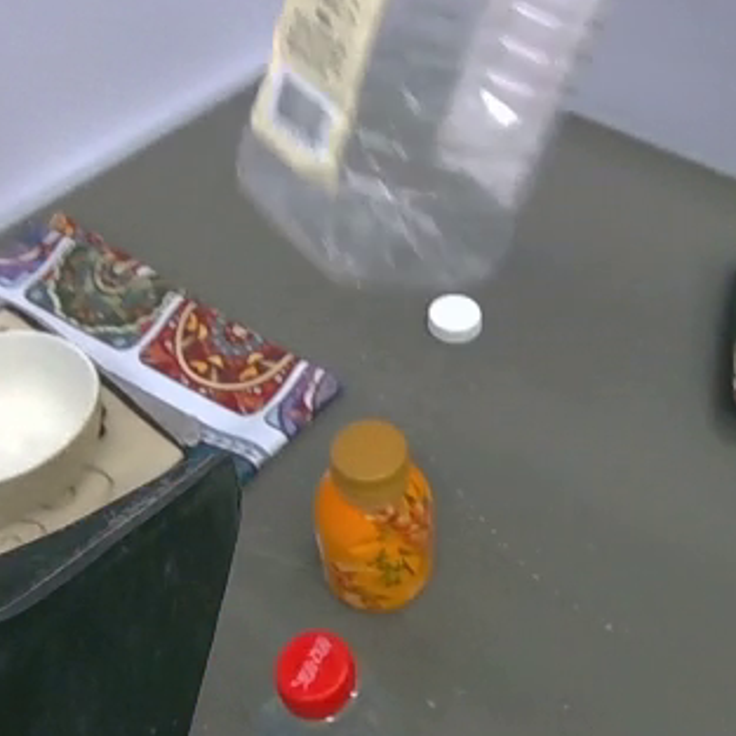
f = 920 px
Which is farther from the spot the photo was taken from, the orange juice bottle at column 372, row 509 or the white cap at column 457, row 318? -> The white cap
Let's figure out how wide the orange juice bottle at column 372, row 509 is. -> About 60mm
